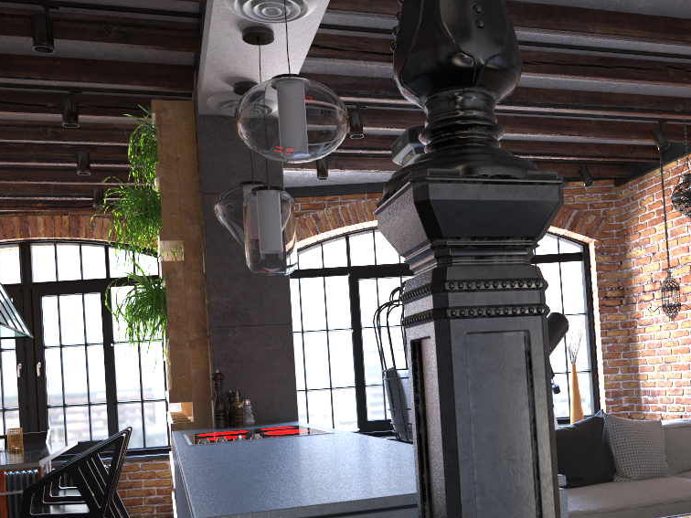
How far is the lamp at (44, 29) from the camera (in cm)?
345.6
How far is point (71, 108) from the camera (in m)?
4.391
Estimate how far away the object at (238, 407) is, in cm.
394.3
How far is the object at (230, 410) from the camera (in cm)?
400.3
